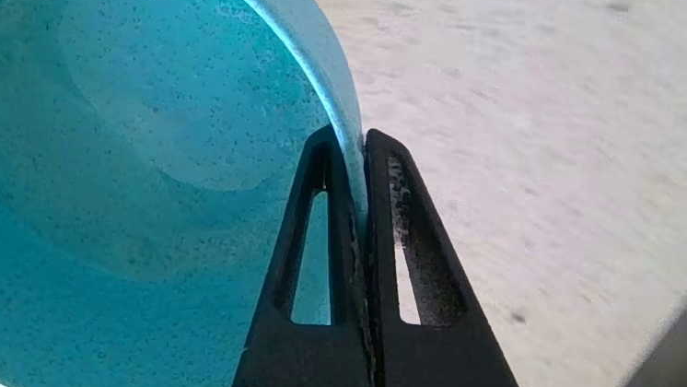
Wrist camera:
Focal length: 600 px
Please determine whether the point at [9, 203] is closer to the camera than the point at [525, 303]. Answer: yes
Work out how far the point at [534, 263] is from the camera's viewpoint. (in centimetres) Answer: The estimated depth of the point at [534, 263] from the camera is 31.6 cm.
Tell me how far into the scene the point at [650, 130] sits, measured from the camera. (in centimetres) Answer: Judging by eye, the point at [650, 130] is 30.0 cm from the camera.
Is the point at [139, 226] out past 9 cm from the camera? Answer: yes
